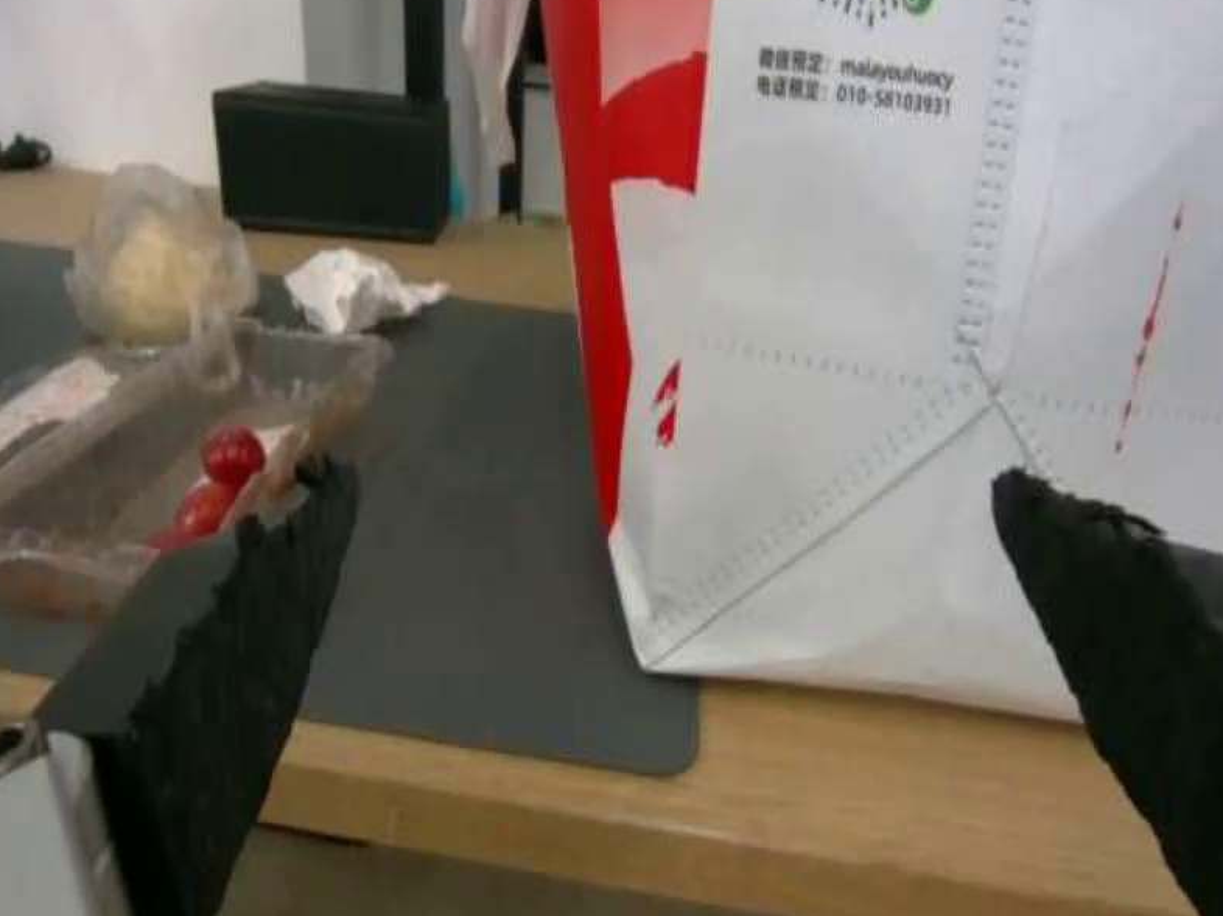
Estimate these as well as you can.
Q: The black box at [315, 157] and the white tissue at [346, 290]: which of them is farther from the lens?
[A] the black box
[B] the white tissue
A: A
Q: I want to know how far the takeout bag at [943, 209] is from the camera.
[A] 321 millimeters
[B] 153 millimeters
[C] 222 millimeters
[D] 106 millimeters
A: C
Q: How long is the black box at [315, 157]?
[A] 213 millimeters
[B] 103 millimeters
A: A
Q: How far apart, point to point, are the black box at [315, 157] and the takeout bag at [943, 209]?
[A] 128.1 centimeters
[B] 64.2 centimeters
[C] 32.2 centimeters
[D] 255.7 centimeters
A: B
